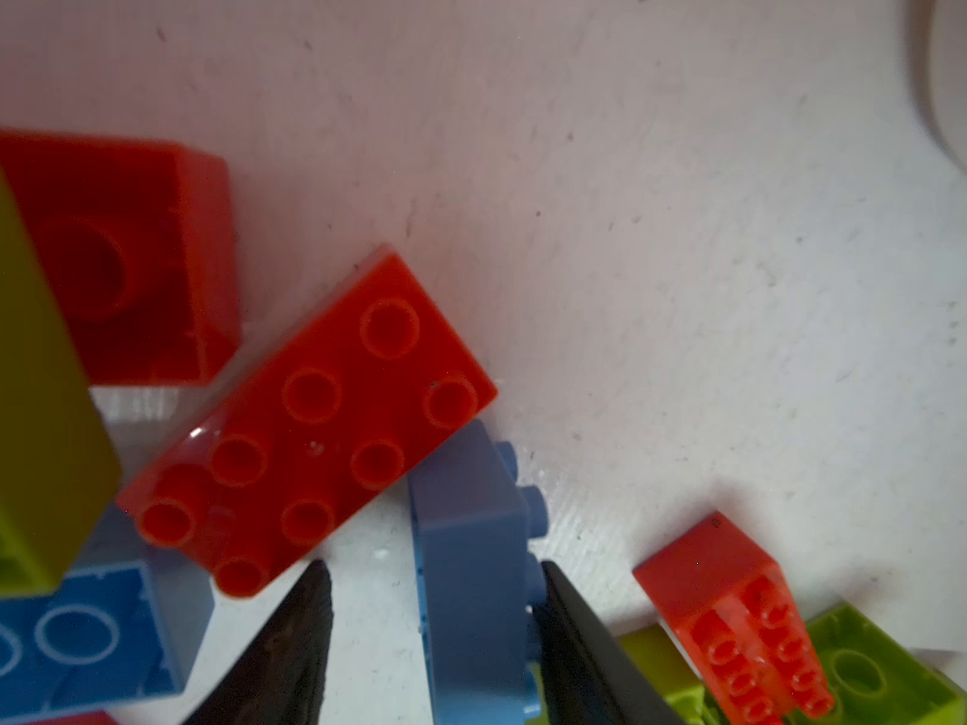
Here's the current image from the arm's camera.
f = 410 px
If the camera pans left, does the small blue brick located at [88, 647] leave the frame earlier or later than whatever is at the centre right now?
Later.
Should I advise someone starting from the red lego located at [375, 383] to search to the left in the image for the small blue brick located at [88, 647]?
Yes.
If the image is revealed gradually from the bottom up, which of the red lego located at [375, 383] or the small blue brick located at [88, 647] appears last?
The red lego.
